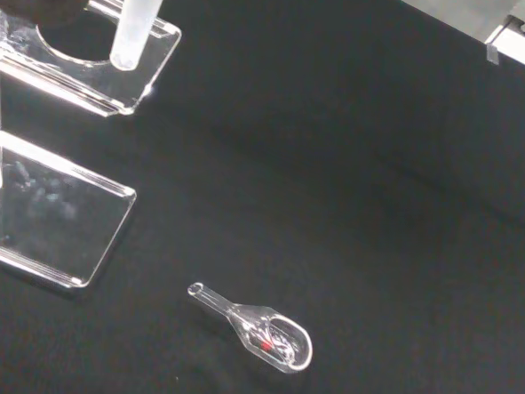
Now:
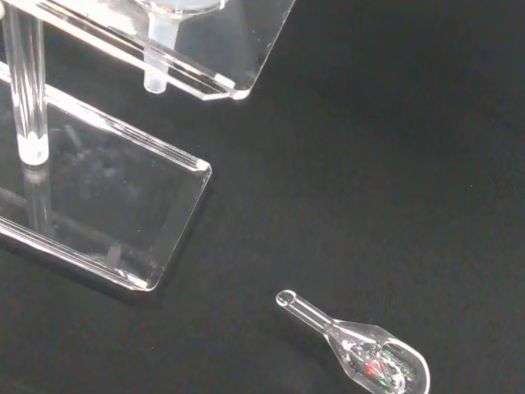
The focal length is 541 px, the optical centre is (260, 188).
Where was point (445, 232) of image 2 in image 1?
[330, 240]
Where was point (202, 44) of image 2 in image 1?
[103, 81]
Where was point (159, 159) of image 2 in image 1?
[92, 187]
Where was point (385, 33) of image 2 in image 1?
[282, 90]
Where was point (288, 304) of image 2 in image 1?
[196, 293]
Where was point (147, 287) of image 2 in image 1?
[81, 284]
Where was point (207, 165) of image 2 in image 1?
[133, 192]
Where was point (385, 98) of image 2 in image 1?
[282, 139]
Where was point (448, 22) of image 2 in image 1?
[334, 81]
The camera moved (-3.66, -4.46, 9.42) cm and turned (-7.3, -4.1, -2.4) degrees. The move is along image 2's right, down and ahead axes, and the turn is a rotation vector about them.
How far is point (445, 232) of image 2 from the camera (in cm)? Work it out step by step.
Same point in image 1: (330, 240)
Lens distortion: small
Corrected for the turn = (330, 240) rotated by (7.3, 4.1, 2.4) degrees = (369, 175)
Shift in x = 369 - 445 = -76 px
Pixels from centre = 369 - 260 = 109 px
Depth = (focal length × move right - pixels from centre × move ahead) / shift = (541 × (-3.66) - 109 × 9.42) / (-76) = (-1980.06 - 1026.78) / (-76) = -3006.84 / (-76) = 39.6 cm
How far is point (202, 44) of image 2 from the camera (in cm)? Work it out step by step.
Same point in image 1: (103, 81)
Lens distortion: small
Corrected for the turn = (103, 81) rotated by (7.3, 4.1, 2.4) degrees = (146, 4)
Shift in x = 146 - 202 = -56 px
Pixels from centre = 146 - 260 = -114 px
Depth = (focal length × move right - pixels from centre × move ahead) / shift = (541 × (-3.66) - (-114) × 9.42) / (-56) = (-1980.06 - (-1073.88)) / (-56) = -906.18 / (-56) = 16.2 cm
